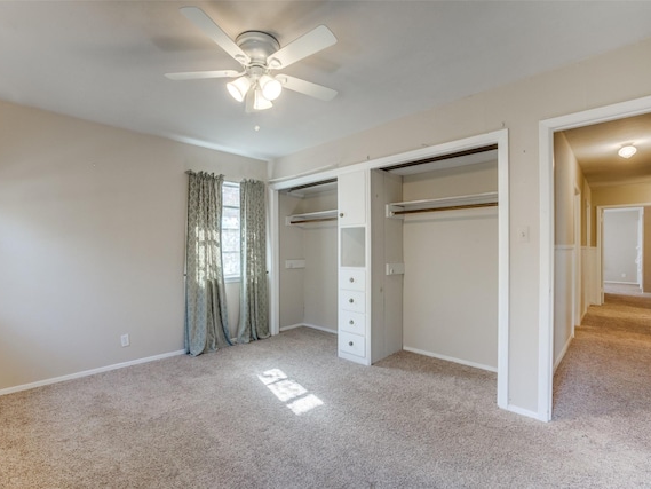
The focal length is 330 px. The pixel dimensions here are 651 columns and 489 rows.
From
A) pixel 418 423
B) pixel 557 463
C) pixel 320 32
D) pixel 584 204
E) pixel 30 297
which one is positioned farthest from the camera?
pixel 584 204

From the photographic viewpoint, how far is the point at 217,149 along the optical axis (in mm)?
4193

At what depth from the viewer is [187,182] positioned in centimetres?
390

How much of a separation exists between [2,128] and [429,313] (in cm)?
449

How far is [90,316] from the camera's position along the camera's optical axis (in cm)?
318

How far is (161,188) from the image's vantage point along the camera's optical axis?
3697 mm

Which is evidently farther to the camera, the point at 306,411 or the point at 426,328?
the point at 426,328

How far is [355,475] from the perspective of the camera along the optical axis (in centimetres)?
183

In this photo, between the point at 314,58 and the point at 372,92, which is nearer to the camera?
the point at 314,58

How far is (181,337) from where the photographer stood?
12.6ft

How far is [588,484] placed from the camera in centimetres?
180

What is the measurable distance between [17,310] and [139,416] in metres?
1.51

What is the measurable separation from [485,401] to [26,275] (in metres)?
4.06

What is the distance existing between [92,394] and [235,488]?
184 cm

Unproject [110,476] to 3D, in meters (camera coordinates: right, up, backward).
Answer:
(-1.20, -1.29, -1.79)

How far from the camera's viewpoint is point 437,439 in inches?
85.6

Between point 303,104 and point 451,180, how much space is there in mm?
1825

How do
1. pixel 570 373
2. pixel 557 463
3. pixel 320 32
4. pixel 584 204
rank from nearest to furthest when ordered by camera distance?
pixel 320 32, pixel 557 463, pixel 570 373, pixel 584 204

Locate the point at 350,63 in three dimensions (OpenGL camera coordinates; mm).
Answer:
(171, 1249, -2276)

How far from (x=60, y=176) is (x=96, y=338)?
160cm

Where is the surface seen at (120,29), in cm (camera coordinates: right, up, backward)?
(-118, 124, -186)

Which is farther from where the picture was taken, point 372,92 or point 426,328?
point 426,328

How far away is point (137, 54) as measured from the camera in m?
2.11
